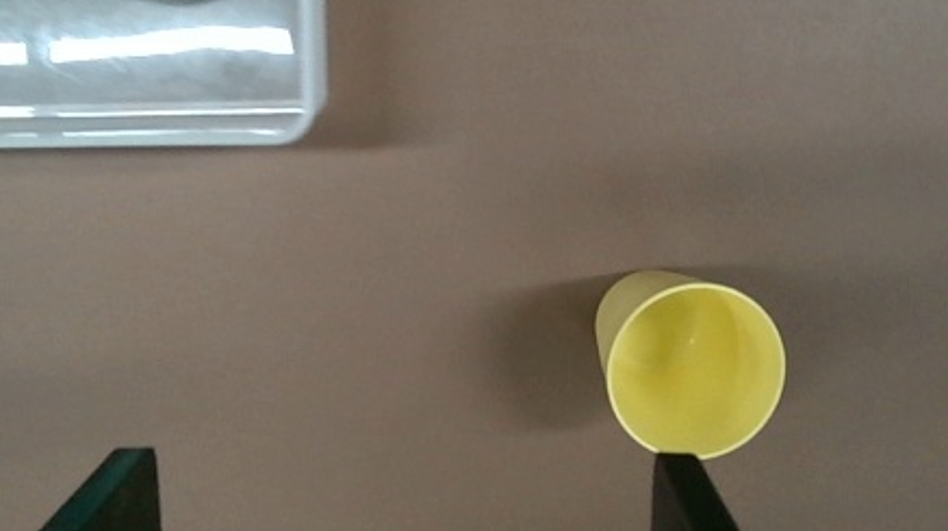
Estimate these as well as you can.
Question: To grab the cup at [690, 347], do I steer left or right?
Answer: right

Question: distance camera the cup at [690, 347]
[m] Round it.
Answer: 0.43

